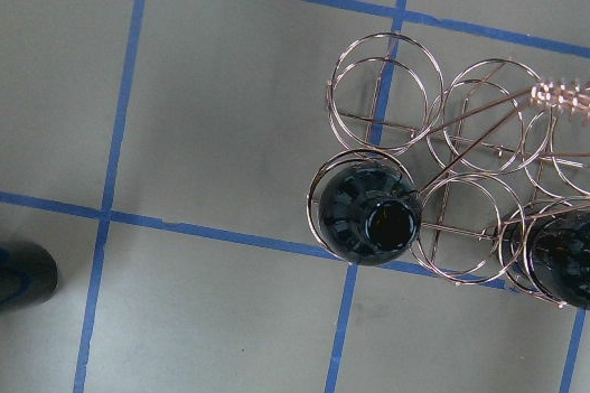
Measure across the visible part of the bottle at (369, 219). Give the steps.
True size ≈ 7.1 cm
Opposite edges: (357, 163), (380, 264)
Size in the image = √((380 − 357)² + (264 − 163)²) = 104 px
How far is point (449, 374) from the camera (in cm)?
52.1
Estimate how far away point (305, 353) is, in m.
0.513
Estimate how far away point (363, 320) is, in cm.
51.3
